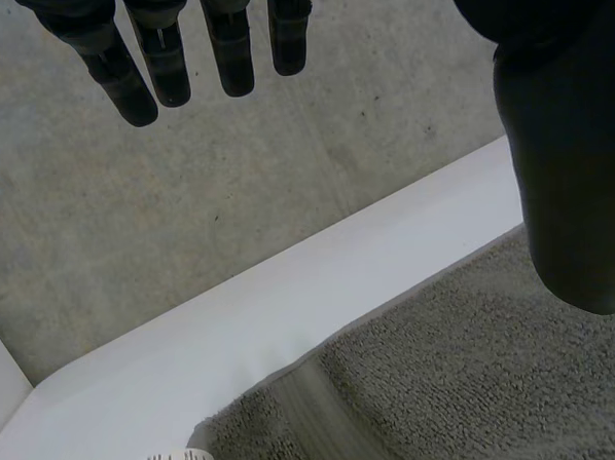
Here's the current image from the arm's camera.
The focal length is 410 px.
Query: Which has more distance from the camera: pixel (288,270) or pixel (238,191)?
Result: pixel (238,191)
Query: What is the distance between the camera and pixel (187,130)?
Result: 628 mm
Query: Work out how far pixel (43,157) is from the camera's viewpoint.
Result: 574 mm
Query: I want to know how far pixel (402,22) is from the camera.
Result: 714 mm
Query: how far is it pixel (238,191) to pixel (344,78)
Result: 267 mm
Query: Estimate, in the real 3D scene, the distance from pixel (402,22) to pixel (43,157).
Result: 628 mm
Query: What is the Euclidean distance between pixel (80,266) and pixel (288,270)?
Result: 319 mm
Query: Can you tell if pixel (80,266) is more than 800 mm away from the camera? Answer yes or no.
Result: no
